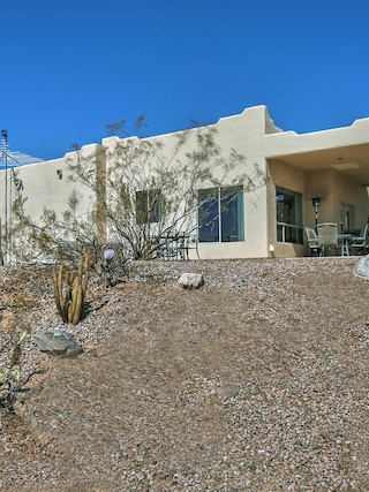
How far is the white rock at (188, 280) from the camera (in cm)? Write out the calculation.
Opposite edges: (177, 281), (204, 281)
Real size ≈ 41.1 cm
Size in the image = 204 - 177 = 27 px
Focal length ≈ 580 px
Depth = focal length × real size / size in the image = 580 × 41.1 / 27 = 882.9 cm
